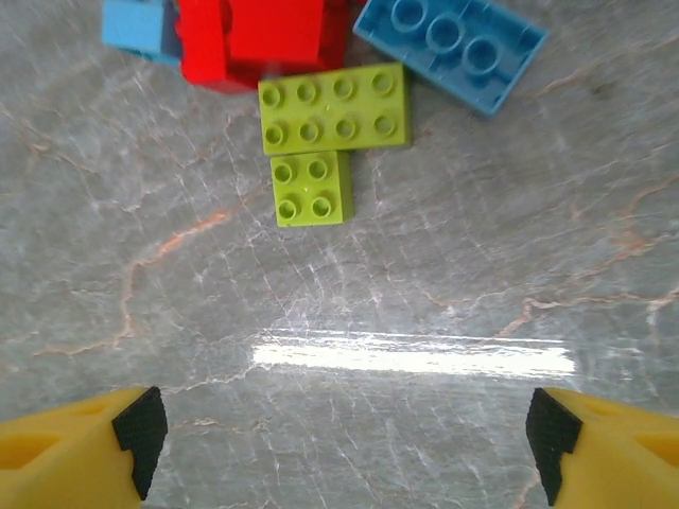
Tell me which way, left or right, the TCP should go for the light blue brick at (138, 27).
Answer:
Left.
Please say distance from gripper finger tip until the green brick at (347, 108). I need it in cm. No need to be exact. Write numbers in words.
Answer:
Twelve centimetres.
In the gripper's own coordinates, how far up or down is the light blue brick at (138, 27) from its approach axis? I need it in cm. No need to be exact. Write numbers in words.
Answer:
Eight centimetres up.
How far ahead along the tool axis is the light blue brick at (138, 27) from the TCP? I need it in cm. No need to be exact. Write numbers in words.
Answer:
Thirteen centimetres.
